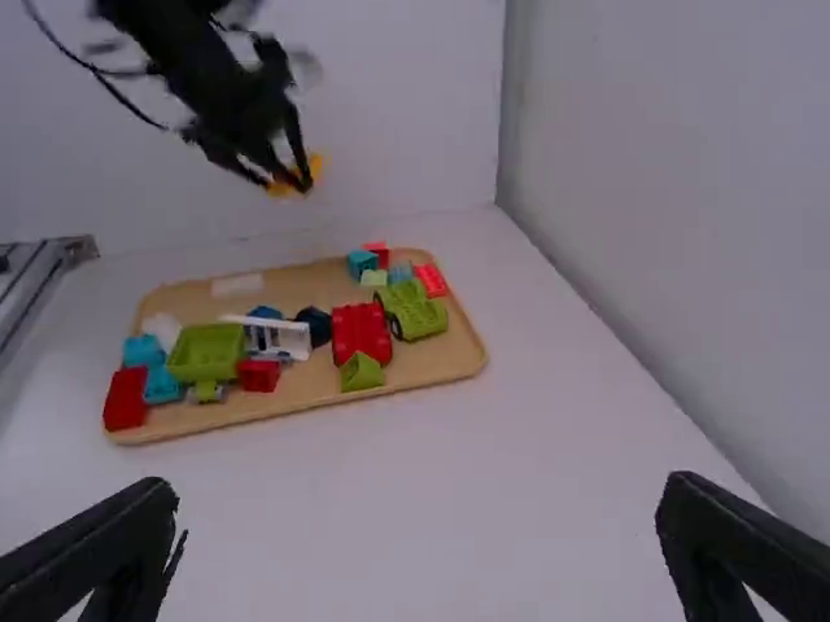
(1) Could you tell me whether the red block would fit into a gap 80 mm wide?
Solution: Yes
